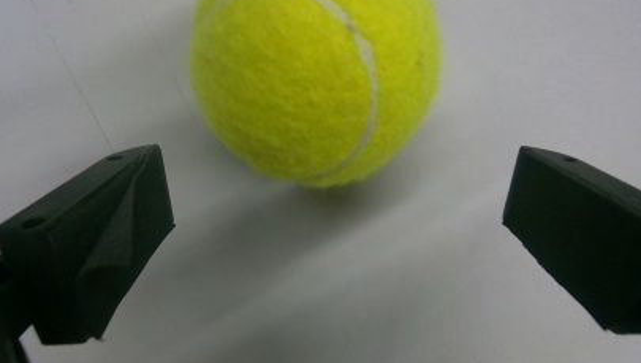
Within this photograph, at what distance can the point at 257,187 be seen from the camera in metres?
0.125

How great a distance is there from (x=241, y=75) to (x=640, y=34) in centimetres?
19.2

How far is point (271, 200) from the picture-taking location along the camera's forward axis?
0.413 feet

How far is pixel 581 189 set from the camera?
0.222 feet

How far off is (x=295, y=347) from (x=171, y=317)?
0.044 metres

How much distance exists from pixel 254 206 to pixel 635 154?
169 mm

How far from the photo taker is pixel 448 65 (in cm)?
14.1

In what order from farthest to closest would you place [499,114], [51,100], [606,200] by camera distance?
[499,114] > [51,100] > [606,200]

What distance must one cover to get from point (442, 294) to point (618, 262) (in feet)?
0.255

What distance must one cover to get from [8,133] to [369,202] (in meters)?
0.126

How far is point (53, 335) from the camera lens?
0.192 ft

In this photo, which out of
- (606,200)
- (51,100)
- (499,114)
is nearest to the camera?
(606,200)

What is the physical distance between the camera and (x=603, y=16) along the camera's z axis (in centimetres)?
15.5

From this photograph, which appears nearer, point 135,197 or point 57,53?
point 135,197

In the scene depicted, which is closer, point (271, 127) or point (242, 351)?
point (271, 127)

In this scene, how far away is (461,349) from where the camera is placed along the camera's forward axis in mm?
133

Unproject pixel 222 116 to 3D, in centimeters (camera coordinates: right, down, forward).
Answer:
(-2.2, -1.5, 7.9)

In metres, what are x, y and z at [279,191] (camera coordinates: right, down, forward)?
(-0.015, 0.003, 0.126)

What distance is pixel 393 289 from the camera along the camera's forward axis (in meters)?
0.130

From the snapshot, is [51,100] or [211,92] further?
[51,100]

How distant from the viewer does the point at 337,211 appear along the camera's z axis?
0.129m

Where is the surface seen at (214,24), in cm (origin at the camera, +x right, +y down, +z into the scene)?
(-2.2, -3.3, 7.1)

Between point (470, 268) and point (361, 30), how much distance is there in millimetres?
107
